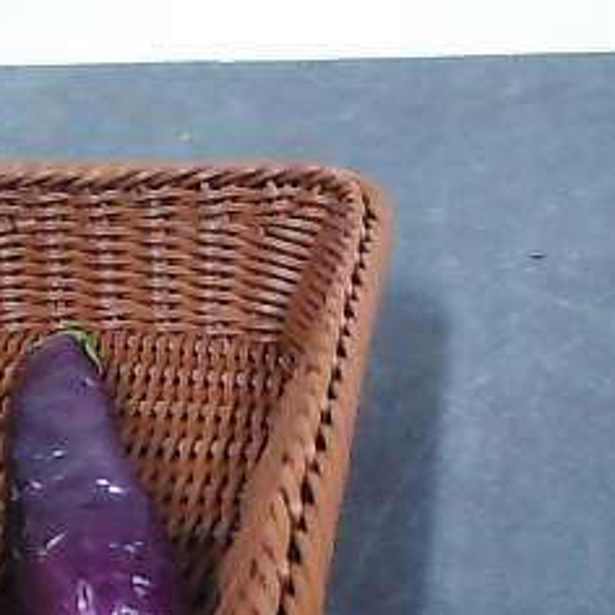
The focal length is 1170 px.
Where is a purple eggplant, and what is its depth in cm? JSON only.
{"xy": [92, 561], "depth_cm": 25.3}
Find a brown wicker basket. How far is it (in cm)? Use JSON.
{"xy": [220, 282], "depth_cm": 41.0}
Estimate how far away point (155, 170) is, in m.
0.401
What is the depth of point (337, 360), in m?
0.299
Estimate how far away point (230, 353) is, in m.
0.407
